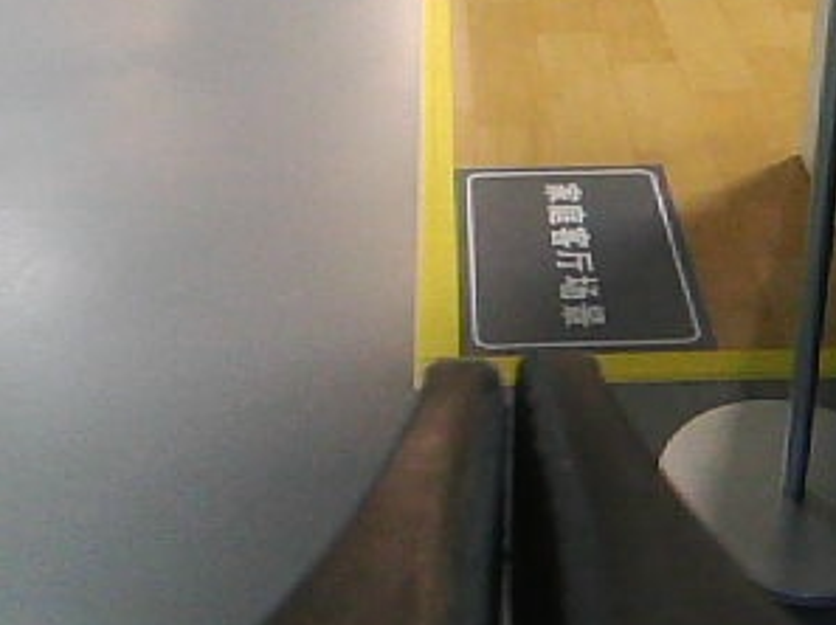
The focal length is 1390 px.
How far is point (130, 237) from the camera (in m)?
1.894
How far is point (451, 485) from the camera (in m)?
0.094
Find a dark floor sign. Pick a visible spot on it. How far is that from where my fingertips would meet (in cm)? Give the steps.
Where the fingertips would meet: pixel (507, 471), depth ≈ 12.0 cm
Dark floor sign: pixel (578, 257), depth ≈ 183.7 cm
Forward = object depth - fingertip depth = 183.7 - 12.0 = 171.7 cm
Right of the fingertips ≈ 9.7 cm
Down from the fingertips ≈ 14.7 cm
Distance = sqrt(forward^2 + right^2 + down^2) = sqrt(171.7^2 + 9.7^2 + 14.7^2) = 172.6 cm
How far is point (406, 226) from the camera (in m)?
1.903
